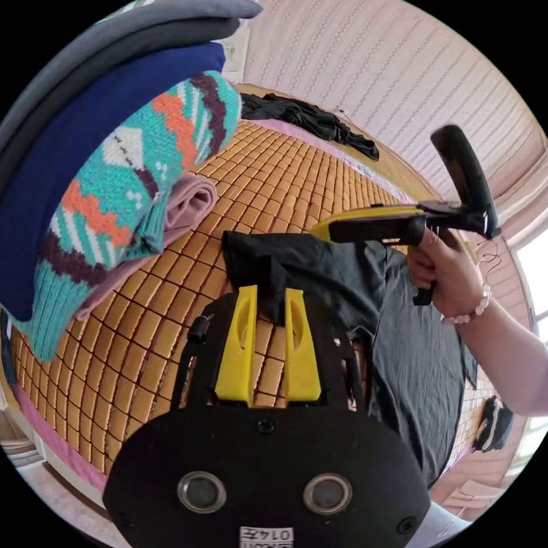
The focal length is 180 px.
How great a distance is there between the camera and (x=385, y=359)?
0.222m

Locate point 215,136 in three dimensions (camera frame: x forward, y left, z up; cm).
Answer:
(13.2, 5.4, 13.0)

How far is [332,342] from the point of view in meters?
0.078

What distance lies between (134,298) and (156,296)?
26 millimetres

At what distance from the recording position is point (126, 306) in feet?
0.492

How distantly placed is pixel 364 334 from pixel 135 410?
0.989 feet

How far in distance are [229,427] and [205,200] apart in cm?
23.5

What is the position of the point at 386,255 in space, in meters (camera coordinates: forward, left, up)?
(0.315, -0.226, 0.041)

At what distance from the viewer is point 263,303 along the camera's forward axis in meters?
0.202

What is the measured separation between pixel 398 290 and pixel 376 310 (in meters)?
0.095

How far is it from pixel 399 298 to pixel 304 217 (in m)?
0.234

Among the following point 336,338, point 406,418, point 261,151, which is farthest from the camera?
point 261,151

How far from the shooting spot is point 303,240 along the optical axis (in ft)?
0.850

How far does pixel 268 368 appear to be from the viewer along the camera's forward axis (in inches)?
6.86

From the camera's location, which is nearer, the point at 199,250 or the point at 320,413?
the point at 320,413

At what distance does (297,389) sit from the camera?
0.058 metres

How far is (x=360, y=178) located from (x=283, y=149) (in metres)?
0.260

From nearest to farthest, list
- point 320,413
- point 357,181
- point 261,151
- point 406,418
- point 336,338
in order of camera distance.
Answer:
point 320,413 → point 336,338 → point 406,418 → point 261,151 → point 357,181

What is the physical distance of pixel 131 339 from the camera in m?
0.138

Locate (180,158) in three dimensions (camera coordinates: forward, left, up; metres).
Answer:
(0.116, 0.076, 0.096)

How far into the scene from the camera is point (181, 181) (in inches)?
7.00

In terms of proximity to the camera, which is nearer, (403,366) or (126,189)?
(126,189)

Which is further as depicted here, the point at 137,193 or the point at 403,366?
the point at 403,366
